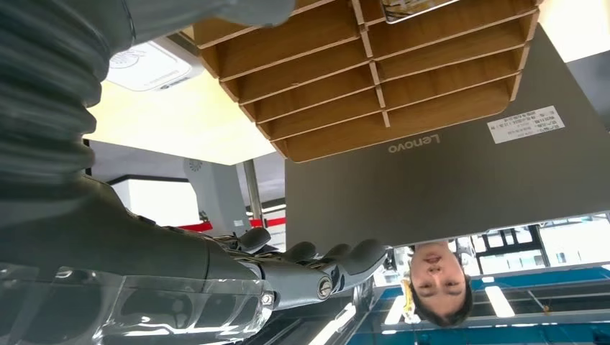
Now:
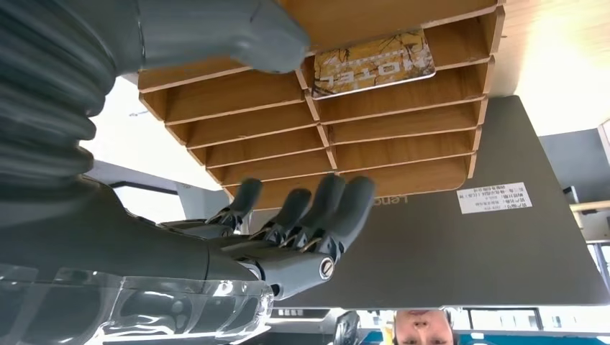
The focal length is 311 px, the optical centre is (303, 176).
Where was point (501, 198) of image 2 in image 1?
[532, 124]
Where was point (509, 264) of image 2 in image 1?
[548, 183]
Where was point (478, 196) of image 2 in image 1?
[509, 125]
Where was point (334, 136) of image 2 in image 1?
[384, 73]
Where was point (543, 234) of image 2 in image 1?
[578, 151]
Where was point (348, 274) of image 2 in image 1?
[391, 215]
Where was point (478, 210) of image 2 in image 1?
[511, 138]
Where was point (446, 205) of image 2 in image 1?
[479, 137]
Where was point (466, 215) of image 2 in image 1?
[499, 145]
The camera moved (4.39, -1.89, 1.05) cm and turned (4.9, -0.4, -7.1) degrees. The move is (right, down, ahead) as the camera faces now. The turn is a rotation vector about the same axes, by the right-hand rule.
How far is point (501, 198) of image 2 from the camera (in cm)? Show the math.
Match in image 1: (532, 124)
Lens distortion: small
Corrected for the turn = (532, 124) rotated by (-4.9, 0.4, 7.1) degrees = (537, 179)
Parallax in x = 537 − 501 = 36 px
Pixels from centre = 537 − 303 = 234 px
Depth = (focal length × move right − pixels from centre × move ahead) ÷ parallax = (311 × 4.39 − 234 × 1.05) ÷ 36 = (1365.29 − 245.7) ÷ 36 = 1119.59 ÷ 36 = 31.1 cm
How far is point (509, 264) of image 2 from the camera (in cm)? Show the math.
Match in image 1: (548, 183)
Lens distortion: small
Corrected for the turn = (548, 183) rotated by (-4.9, 0.4, 7.1) degrees = (550, 241)
Parallax in x = 550 − 509 = 41 px
Pixels from centre = 550 − 303 = 247 px
Depth = (focal length × move right − pixels from centre × move ahead) ÷ parallax = (311 × 4.39 − 247 × 1.05) ÷ 41 = (1365.29 − 259.35) ÷ 41 = 1105.94 ÷ 41 = 27.0 cm
